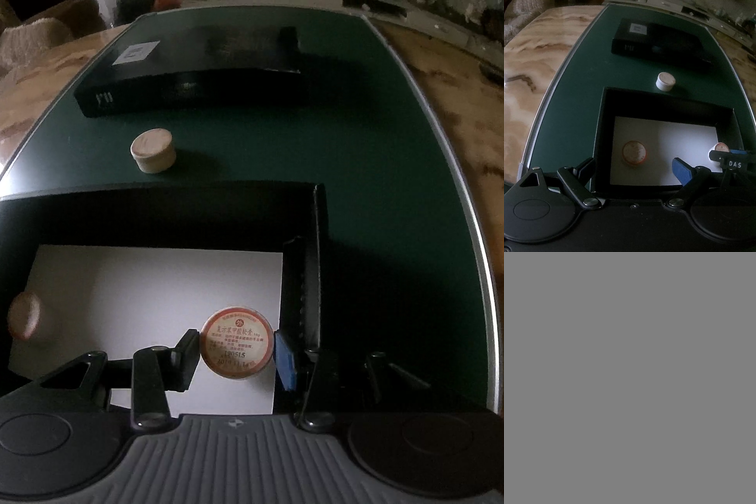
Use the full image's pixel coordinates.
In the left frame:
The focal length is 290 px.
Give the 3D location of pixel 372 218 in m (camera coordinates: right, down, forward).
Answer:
(0.098, -0.028, 0.222)

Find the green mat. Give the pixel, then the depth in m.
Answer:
(374, 155), 0.255 m

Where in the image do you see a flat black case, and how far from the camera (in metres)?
[177, 83], 0.266 metres

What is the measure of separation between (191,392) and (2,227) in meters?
0.207

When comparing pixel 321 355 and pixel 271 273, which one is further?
pixel 271 273

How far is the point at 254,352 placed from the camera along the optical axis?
0.133 meters

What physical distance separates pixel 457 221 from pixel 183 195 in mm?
239

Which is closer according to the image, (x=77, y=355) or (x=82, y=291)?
(x=77, y=355)

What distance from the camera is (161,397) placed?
0.063m

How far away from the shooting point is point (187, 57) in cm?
27.2

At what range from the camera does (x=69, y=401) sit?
5.4cm

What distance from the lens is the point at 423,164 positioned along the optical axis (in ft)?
0.825

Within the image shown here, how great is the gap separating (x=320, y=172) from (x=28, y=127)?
0.459 m

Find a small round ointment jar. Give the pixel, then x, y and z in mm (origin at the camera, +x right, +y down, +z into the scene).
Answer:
(236,342), at (-7, 43, 135)

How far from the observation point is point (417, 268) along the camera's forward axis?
0.202m

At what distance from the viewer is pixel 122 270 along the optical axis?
0.666ft

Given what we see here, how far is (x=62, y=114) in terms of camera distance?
32.1 cm

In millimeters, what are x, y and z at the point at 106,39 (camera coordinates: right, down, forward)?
(-340, -529, 498)

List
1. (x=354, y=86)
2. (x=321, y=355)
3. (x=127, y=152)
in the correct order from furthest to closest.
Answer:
(x=354, y=86)
(x=127, y=152)
(x=321, y=355)

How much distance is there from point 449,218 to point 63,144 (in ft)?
1.408
